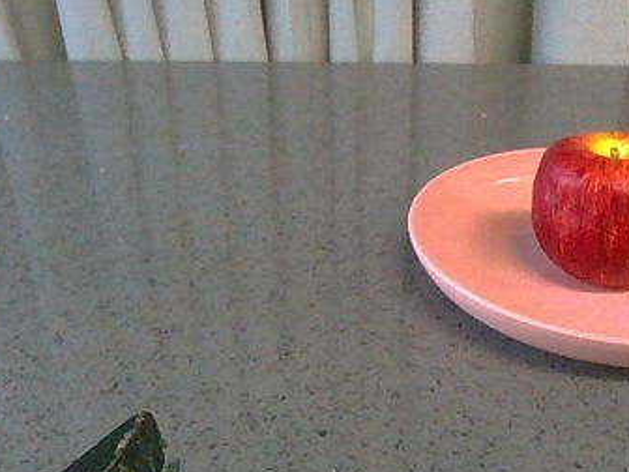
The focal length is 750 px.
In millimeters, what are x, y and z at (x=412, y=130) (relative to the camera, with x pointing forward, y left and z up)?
(557, -74, 79)

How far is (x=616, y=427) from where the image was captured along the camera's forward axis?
10.28 inches

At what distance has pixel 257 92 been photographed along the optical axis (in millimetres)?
641

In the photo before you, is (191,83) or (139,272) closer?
(139,272)

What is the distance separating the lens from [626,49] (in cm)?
69.5

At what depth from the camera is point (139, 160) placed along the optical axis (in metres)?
0.518

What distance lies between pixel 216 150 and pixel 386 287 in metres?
0.216

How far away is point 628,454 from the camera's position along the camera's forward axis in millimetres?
249

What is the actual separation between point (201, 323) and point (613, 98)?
1.435 ft

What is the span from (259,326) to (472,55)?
1.552 ft

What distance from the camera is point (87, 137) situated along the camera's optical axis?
1.847 ft

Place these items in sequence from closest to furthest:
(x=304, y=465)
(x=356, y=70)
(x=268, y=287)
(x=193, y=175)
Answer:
(x=304, y=465)
(x=268, y=287)
(x=193, y=175)
(x=356, y=70)

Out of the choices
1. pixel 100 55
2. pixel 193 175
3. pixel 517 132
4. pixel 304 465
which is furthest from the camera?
pixel 100 55

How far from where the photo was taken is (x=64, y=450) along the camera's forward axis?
0.888 ft

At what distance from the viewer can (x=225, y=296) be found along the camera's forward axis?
0.358m

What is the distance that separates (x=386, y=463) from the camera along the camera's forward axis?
25.4 cm

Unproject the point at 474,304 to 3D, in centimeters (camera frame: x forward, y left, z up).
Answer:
(29.8, -6.5, -2.8)

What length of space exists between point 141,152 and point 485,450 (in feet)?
1.164

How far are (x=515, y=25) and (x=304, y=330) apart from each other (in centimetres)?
50.4

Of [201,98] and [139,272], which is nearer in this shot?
[139,272]

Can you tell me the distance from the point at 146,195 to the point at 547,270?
0.804 feet

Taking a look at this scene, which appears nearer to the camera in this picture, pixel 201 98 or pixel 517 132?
pixel 517 132

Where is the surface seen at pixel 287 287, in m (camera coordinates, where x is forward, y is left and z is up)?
(0.362, 0.012, -0.025)
